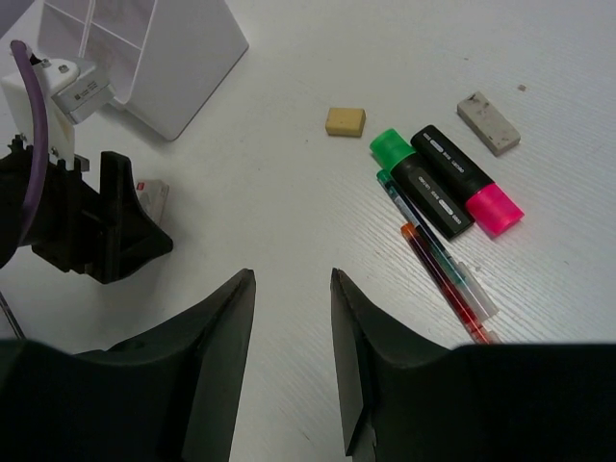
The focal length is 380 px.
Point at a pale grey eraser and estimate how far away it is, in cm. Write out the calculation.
Position in the image: (484, 119)
Opposite edges: (465, 98), (510, 148)
Size in the image = sqrt((510 - 465)**2 + (148 - 98)**2) = 67 px
Actual size ~ 5.6 cm
Depth = focal length * actual size / size in the image = 380 * 5.6 / 67 = 31.8 cm
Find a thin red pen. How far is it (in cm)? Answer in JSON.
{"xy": [474, 326], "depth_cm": 26.2}
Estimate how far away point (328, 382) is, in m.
0.286
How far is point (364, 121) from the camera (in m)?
0.341
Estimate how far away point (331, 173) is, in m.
0.340
